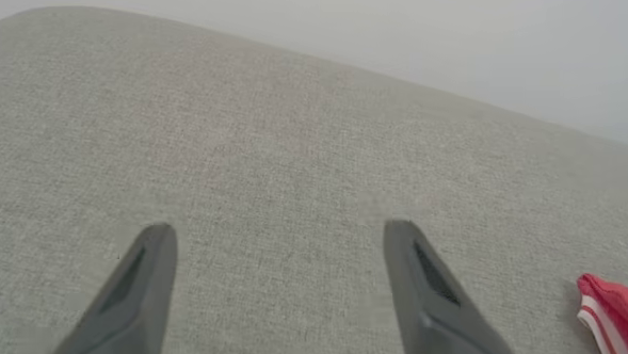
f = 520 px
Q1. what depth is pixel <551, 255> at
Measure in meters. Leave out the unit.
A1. 0.299

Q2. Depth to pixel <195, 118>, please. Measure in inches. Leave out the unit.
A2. 12.7

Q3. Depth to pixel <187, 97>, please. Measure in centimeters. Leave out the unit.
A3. 34.1

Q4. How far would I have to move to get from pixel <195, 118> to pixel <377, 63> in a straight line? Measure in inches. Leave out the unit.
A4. 14.6

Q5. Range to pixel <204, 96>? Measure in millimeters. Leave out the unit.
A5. 345

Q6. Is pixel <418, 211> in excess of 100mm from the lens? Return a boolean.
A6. True

